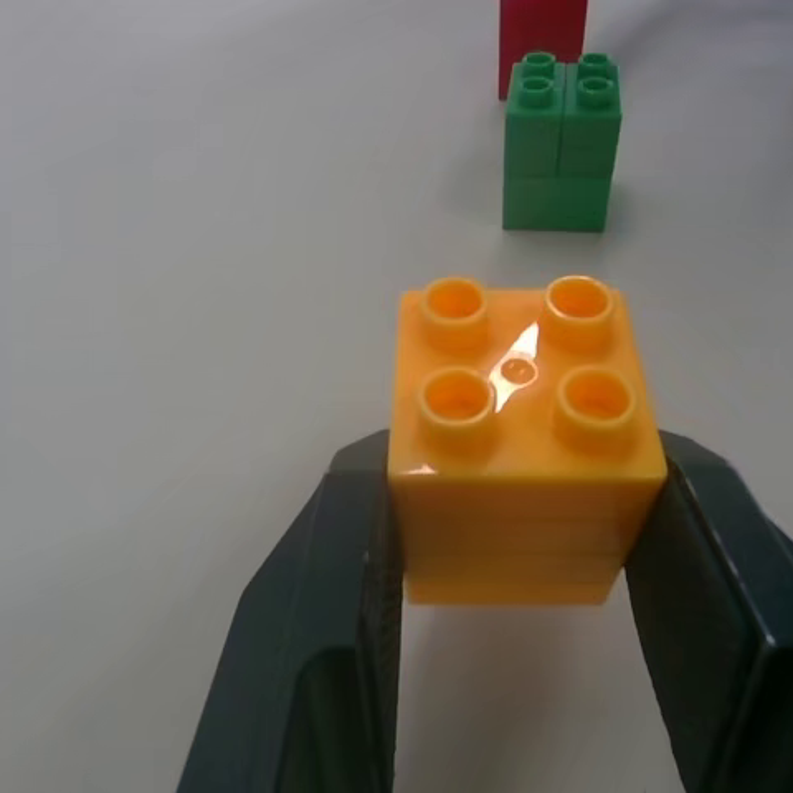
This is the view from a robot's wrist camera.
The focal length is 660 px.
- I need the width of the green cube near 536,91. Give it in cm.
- The width across the green cube near 536,91 works out to 1.5 centimeters.
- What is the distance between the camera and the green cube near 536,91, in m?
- The camera is separated from the green cube near 536,91 by 0.176 meters.
